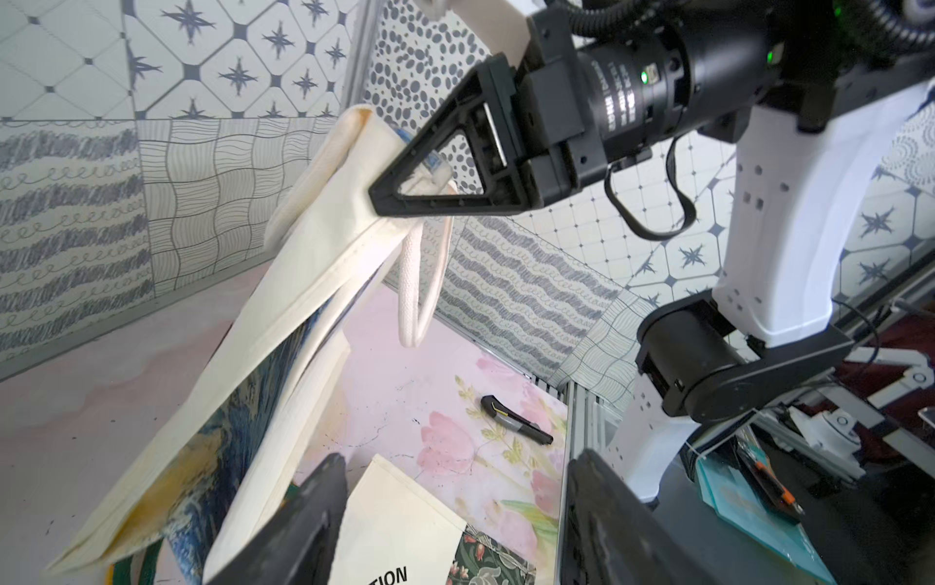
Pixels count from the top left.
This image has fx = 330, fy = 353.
The dark floral cloth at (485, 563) is the target. How far do I shift sideways and vertically to align?
Answer:
3.0 centimeters to the right, 38.8 centimeters down.
What is the remaining forward travel for the fingers to reach the dark floral cloth?
Answer:
15.6 centimeters.
